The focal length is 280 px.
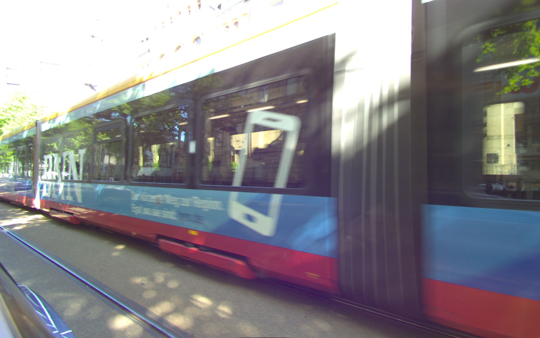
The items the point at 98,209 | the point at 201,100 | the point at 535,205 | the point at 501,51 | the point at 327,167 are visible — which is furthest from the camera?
the point at 98,209

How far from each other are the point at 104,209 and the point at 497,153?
251 inches

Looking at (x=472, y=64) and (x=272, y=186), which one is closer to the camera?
(x=472, y=64)

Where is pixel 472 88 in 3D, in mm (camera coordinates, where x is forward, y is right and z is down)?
(2119, 1563, -585)

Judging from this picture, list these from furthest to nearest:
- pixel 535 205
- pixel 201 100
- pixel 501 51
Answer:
1. pixel 201 100
2. pixel 501 51
3. pixel 535 205

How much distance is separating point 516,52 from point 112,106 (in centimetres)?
643

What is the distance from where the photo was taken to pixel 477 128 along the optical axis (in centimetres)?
203

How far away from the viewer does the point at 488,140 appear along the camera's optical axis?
6.74ft

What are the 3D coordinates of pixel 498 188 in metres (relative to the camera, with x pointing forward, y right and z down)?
(1.97, 1.63, 0.14)

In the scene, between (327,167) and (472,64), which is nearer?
(472,64)

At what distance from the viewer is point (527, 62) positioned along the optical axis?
6.24 ft

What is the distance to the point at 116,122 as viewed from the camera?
561cm

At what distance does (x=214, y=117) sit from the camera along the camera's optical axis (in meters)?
6.62

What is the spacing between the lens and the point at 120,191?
5.40m

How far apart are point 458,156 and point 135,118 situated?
4.92m

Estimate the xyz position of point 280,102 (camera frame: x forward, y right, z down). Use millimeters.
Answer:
(5201, 269, -1187)

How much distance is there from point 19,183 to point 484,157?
13944 mm

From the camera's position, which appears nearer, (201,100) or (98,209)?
(201,100)

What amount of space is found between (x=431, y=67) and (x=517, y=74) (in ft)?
1.78

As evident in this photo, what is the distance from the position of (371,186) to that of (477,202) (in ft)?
2.46

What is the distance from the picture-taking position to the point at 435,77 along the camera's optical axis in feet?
7.42

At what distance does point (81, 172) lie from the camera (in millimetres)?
6657

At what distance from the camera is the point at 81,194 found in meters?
6.63
